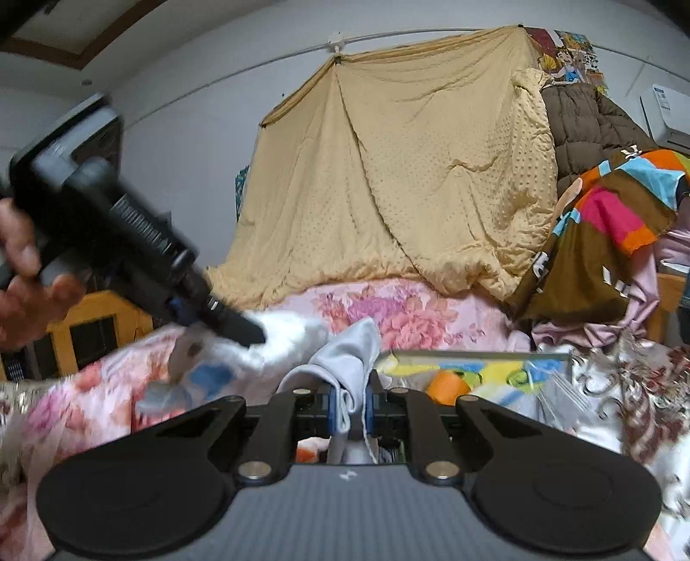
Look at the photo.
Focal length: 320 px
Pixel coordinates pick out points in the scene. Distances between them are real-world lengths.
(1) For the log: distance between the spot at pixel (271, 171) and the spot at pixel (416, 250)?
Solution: ~77.9 cm
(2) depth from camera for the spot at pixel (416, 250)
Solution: ~82.3 cm
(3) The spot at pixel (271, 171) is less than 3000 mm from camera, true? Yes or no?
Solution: Yes
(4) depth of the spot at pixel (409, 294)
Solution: ~77.1 cm
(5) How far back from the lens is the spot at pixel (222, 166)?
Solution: ~142.4 cm
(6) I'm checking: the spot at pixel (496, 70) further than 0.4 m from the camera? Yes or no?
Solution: Yes
